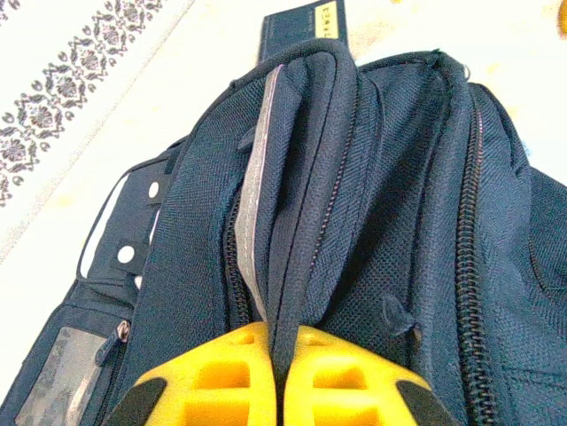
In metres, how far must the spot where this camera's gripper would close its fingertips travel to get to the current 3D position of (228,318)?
0.027

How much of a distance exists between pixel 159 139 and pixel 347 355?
0.478 m

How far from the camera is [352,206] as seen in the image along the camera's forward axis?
9.1cm

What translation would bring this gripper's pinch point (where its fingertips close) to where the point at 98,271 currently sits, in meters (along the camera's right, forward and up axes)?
(-0.161, 0.216, -0.015)

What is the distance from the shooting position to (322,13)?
0.515 m

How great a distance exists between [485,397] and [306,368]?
41 mm

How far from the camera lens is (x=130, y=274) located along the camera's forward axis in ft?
0.932

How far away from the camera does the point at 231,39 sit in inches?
22.50

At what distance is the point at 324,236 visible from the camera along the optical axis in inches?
3.41

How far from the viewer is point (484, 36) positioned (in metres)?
0.413

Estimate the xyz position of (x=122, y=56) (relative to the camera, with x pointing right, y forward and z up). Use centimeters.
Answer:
(-25.8, 57.6, 26.6)

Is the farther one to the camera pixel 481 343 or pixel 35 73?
pixel 35 73

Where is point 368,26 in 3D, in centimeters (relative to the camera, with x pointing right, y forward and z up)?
(12.7, 48.7, 26.7)

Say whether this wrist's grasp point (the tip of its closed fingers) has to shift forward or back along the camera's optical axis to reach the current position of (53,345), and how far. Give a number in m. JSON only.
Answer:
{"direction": "forward", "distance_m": 0.202}

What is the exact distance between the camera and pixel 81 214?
0.459 m

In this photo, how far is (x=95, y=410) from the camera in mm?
249

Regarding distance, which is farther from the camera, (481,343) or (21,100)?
(21,100)

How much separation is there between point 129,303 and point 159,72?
447 millimetres

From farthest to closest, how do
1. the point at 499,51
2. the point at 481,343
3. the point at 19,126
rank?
the point at 19,126, the point at 499,51, the point at 481,343

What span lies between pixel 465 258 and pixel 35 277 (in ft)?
1.599

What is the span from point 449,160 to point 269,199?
51 millimetres

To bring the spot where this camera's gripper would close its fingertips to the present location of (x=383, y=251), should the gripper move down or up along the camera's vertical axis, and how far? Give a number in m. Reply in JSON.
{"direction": "up", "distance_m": 0.025}

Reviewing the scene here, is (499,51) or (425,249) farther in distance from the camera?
(499,51)

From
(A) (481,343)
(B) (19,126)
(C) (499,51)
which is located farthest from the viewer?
(B) (19,126)

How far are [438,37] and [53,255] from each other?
0.558 m

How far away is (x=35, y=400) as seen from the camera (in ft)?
0.903

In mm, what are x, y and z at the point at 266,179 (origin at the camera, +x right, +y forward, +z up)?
(-3, 100, 10)
